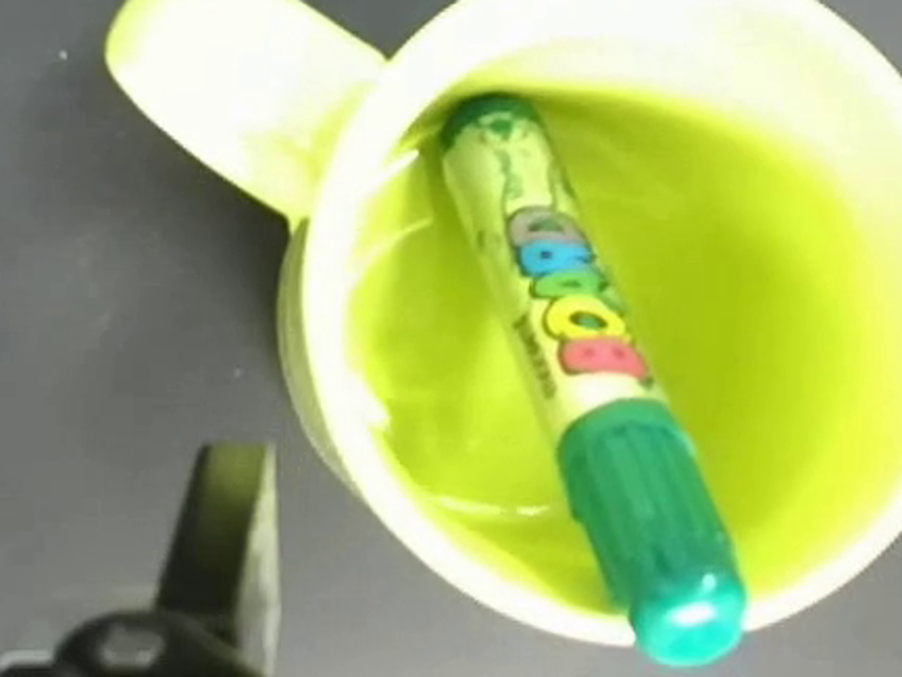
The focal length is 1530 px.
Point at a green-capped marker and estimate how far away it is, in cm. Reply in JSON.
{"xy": [636, 494], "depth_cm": 18.6}
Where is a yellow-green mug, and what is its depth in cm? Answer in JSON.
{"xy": [738, 119], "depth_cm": 22.7}
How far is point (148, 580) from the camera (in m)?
0.275
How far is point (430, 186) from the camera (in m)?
0.275
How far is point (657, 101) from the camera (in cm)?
24.0
